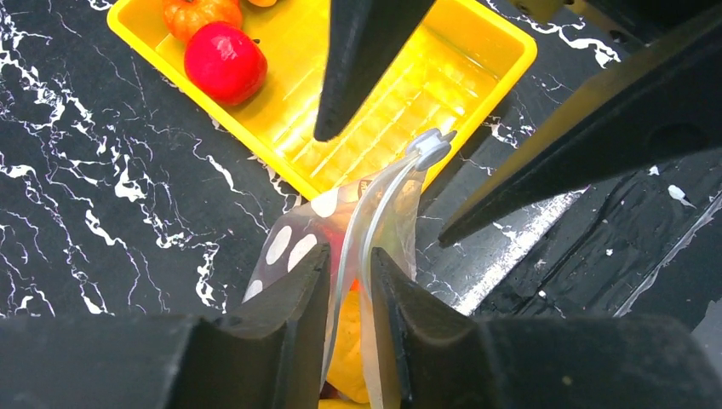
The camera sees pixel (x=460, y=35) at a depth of 38cm.
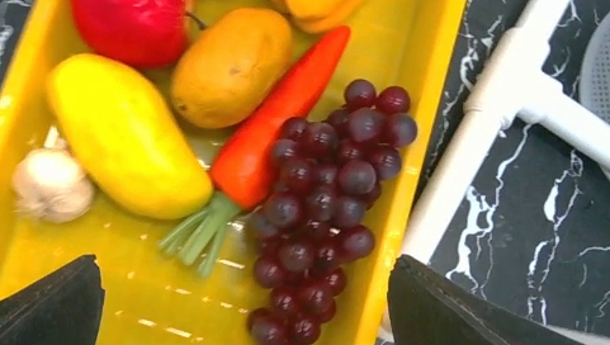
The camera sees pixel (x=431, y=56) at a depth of 35cm.
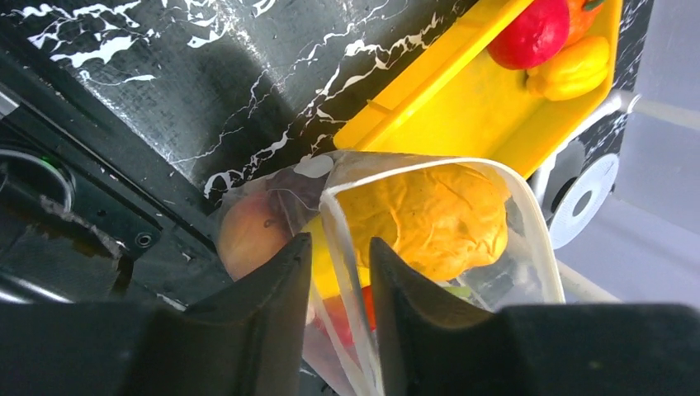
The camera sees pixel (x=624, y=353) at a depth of 3cm.
